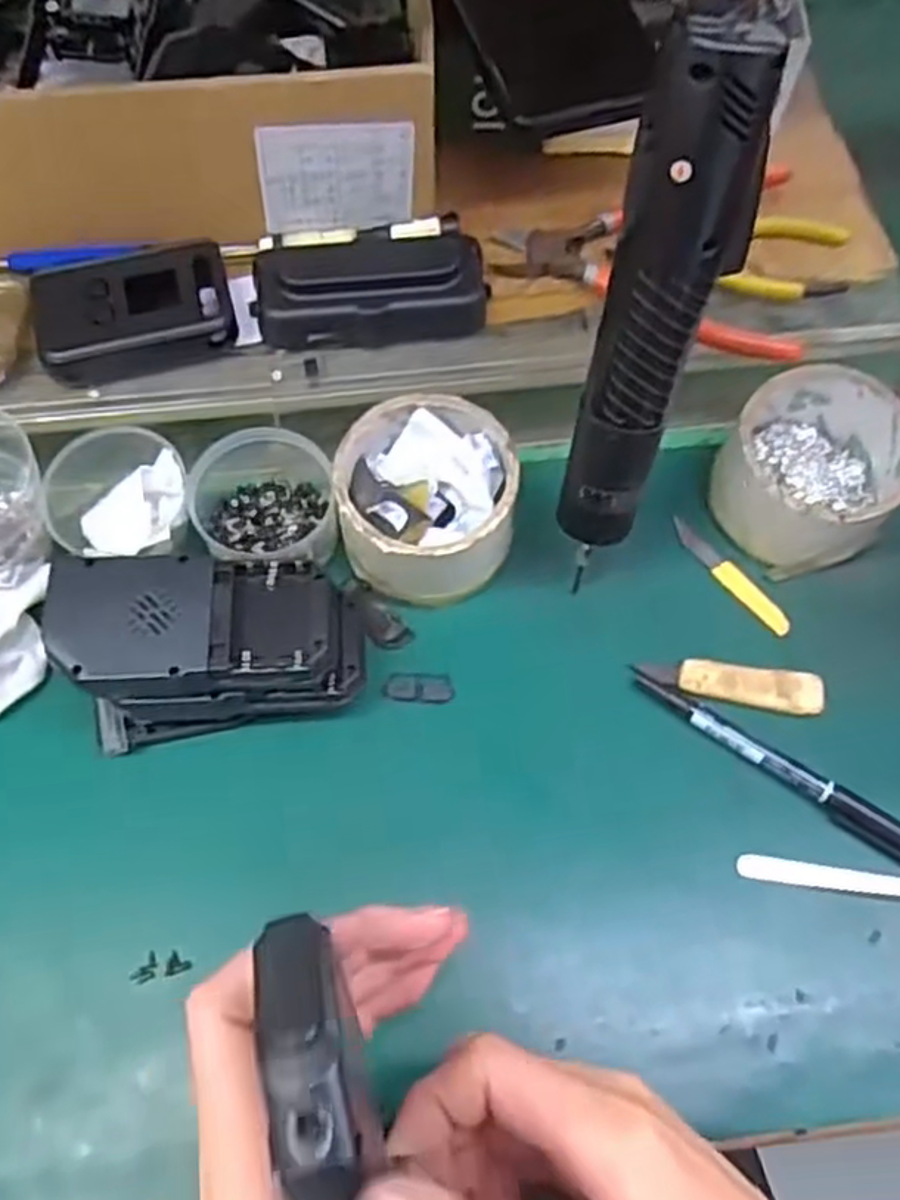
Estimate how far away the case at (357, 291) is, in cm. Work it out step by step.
Opposite edges: (254, 303), (485, 273)
Real size ≈ 10.8 cm
Size in pixels = √((485 − 254)² + (303 − 273)²) = 233 px
Focal length ≈ 950 px
Depth = focal length × real size / size in pixels = 950 × 10.8 / 233 = 44.0 cm
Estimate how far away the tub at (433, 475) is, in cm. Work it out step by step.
Opposite edges: (426, 393), (426, 606)
Real size ≈ 9.7 cm
Size in pixels = 606 − 393 = 213 px
Depth = focal length × real size / size in pixels = 950 × 9.7 / 213 = 43.3 cm
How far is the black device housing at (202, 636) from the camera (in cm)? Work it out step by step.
Opposite edges: (41, 628), (358, 622)
Real size ≈ 13.0 cm
Size in pixels = √((358 − 41)² + (628 − 622)²) = 317 px
Depth = focal length × real size / size in pixels = 950 × 13.0 / 317 = 39.0 cm
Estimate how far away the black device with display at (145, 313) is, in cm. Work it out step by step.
Opposite edges: (32, 334), (230, 291)
Real size ≈ 9.1 cm
Size in pixels = √((230 − 32)² + (334 − 291)²) = 203 px
Depth = focal length × real size / size in pixels = 950 × 9.1 / 203 = 42.6 cm
